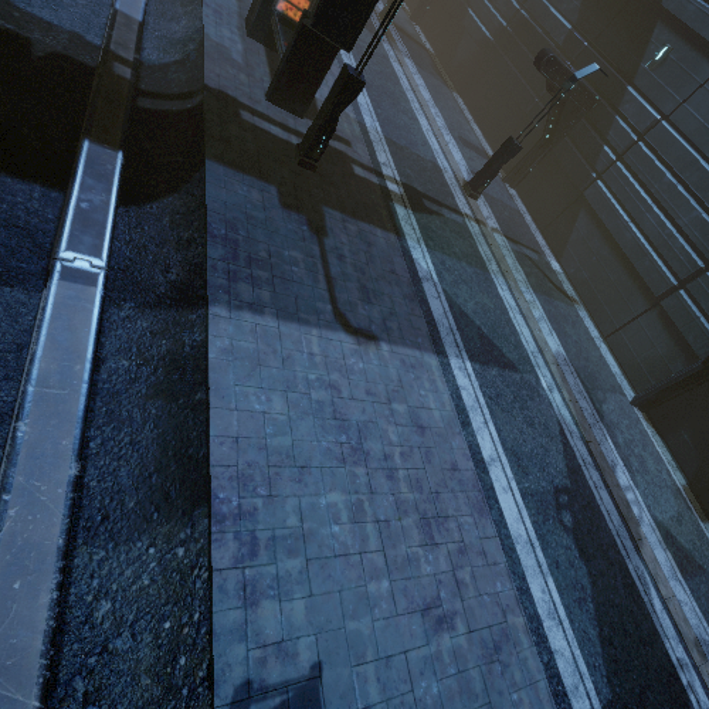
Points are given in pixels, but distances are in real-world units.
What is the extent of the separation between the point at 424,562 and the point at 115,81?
1121 centimetres

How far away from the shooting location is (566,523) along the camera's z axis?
362 inches

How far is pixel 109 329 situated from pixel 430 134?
52.8 feet

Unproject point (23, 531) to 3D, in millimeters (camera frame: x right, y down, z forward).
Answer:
(-3367, 1808, 4972)

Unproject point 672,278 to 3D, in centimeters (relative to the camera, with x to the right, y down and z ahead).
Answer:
(1098, -261, 1474)

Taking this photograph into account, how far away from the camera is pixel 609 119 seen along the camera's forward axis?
17.6 m

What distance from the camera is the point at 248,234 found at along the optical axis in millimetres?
8914

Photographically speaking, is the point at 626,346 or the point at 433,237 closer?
the point at 433,237

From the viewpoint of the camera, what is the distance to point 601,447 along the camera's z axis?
11902 mm

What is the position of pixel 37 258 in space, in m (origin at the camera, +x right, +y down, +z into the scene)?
(-4.96, -1.52, 7.57)

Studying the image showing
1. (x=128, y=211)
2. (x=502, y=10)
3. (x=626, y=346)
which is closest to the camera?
(x=128, y=211)

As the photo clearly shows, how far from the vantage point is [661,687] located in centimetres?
802

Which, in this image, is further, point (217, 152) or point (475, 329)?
point (475, 329)

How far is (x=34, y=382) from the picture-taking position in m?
5.83

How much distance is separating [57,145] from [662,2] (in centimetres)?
2134

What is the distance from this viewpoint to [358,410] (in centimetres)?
786

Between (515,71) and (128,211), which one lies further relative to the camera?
(515,71)

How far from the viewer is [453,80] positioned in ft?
88.7

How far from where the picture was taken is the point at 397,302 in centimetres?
1039

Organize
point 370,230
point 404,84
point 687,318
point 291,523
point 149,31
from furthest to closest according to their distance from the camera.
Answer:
point 404,84, point 687,318, point 149,31, point 370,230, point 291,523

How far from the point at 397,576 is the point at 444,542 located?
3.76 ft

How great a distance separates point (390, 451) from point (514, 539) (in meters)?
2.90

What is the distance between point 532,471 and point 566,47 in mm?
20543
